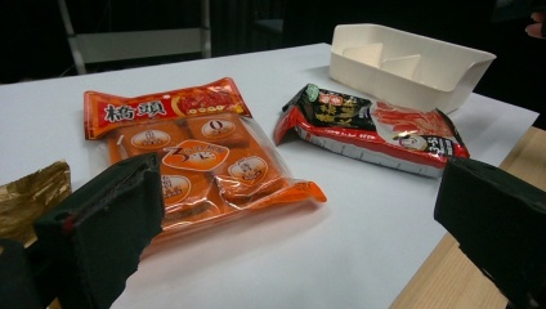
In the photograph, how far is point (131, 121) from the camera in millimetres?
317

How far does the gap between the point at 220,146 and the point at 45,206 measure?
14.2 centimetres

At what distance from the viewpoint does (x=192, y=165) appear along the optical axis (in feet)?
0.79

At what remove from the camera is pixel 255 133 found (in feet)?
1.04

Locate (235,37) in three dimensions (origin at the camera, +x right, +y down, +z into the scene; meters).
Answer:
(-0.336, -1.029, 2.455)

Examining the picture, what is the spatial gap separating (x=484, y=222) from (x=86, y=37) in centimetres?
184.9

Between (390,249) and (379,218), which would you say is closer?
(390,249)

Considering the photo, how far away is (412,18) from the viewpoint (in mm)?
1075

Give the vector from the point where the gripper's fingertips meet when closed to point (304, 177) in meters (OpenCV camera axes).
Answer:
(0.022, 0.015, 0.169)

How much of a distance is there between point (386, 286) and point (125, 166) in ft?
0.62

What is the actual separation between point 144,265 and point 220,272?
51 mm

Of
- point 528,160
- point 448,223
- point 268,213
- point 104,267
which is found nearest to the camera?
point 104,267

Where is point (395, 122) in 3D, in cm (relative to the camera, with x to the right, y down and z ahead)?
(14.6, -3.8, 33.2)

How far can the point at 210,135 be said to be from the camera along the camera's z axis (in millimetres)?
289

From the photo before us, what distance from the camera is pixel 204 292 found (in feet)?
0.58

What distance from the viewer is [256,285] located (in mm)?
184

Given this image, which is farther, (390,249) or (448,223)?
(390,249)

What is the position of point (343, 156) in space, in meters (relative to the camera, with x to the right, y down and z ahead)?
(0.080, 0.002, 0.322)

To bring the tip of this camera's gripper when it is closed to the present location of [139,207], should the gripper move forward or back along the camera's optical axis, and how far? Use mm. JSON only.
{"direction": "back", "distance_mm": 40}

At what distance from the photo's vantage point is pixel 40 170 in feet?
0.69

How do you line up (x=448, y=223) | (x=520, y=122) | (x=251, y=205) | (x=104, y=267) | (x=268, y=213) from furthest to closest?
(x=520, y=122) → (x=268, y=213) → (x=251, y=205) → (x=448, y=223) → (x=104, y=267)

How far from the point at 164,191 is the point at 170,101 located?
0.19 m

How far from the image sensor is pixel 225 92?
38.8cm

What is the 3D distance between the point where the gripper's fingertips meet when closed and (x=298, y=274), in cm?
11.0

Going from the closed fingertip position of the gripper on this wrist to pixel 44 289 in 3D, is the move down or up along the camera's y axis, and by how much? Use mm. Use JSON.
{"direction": "down", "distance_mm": 18}

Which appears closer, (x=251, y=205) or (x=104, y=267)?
(x=104, y=267)

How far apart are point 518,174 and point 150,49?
182.6cm
